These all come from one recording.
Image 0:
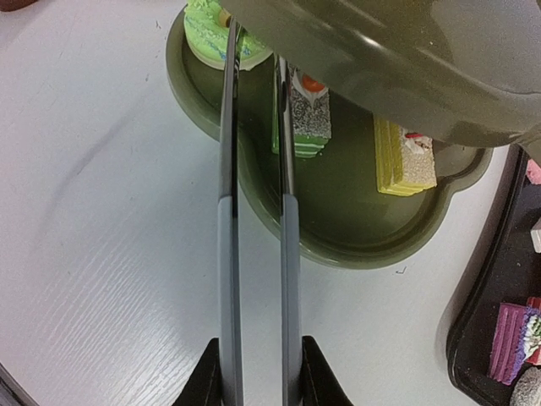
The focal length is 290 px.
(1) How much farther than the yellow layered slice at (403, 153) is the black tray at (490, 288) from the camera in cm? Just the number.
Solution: 3.8
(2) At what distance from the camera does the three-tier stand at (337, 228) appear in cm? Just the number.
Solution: 17.7
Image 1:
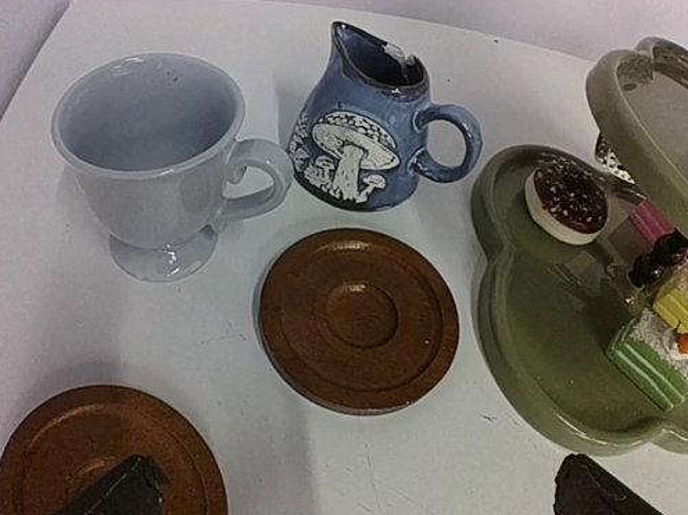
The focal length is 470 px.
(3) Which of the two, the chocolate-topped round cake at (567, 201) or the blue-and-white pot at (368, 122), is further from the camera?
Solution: chocolate-topped round cake
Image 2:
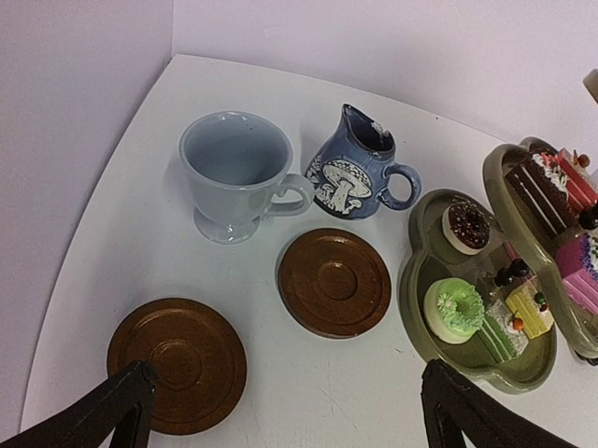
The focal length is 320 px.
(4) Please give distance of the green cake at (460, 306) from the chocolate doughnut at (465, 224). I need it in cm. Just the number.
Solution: 10.6
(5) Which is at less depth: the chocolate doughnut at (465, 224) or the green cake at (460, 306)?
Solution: green cake
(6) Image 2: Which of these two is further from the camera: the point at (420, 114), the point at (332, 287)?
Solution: point at (420, 114)
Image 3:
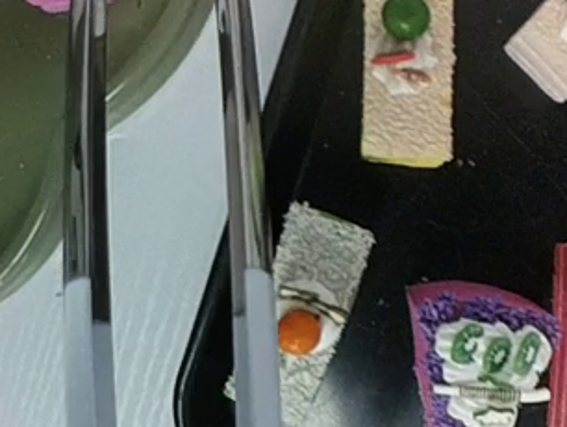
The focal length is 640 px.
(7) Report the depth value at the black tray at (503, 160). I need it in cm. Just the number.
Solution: 21.5
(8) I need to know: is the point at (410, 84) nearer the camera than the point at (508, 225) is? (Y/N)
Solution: Y
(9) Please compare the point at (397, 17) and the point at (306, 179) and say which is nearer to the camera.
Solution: point at (397, 17)
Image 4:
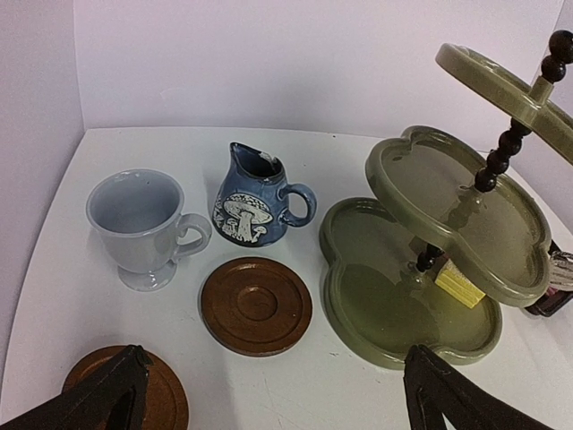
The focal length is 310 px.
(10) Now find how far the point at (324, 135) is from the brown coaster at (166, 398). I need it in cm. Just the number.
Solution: 53.0
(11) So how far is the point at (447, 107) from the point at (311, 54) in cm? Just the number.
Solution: 38.6
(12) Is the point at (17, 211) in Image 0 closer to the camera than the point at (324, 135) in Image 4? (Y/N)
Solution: Y
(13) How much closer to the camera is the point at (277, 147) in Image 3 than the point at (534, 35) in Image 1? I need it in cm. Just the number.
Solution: 32.7
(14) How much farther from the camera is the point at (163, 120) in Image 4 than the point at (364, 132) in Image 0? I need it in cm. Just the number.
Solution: 33.9
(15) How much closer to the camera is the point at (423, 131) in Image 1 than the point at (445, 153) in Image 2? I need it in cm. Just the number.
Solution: 19.1
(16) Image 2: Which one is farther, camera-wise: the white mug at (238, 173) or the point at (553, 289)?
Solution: white mug at (238, 173)
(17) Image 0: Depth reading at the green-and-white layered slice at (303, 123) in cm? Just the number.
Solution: 15.0
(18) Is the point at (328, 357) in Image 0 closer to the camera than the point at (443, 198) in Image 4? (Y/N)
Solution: Y
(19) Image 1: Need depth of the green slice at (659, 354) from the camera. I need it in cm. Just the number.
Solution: 24.4
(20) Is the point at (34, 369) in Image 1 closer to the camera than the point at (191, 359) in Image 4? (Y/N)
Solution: Y
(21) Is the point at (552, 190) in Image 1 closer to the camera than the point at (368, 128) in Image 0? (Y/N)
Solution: N
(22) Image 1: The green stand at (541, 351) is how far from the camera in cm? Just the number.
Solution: 26.6
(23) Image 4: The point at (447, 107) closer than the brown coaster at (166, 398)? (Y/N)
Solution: N
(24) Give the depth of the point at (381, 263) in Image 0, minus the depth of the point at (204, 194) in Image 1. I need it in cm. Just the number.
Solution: -3.2
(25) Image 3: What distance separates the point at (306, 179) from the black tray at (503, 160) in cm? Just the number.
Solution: 7.0
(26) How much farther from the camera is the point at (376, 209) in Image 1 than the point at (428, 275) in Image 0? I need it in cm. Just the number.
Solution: 11.9
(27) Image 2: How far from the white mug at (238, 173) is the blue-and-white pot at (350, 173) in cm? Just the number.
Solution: 10.8
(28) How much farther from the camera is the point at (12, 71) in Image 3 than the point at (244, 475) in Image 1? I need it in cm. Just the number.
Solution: 3.5
